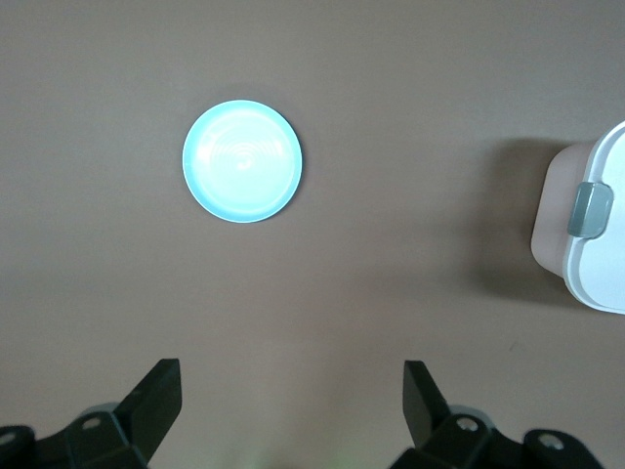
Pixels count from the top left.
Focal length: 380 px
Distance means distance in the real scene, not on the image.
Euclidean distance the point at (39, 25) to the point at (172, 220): 35 cm
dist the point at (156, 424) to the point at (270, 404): 58 cm
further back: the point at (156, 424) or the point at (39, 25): the point at (39, 25)
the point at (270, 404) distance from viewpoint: 66 cm
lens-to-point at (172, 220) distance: 62 cm
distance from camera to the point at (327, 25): 56 cm
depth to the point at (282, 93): 58 cm
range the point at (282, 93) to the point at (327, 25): 12 cm
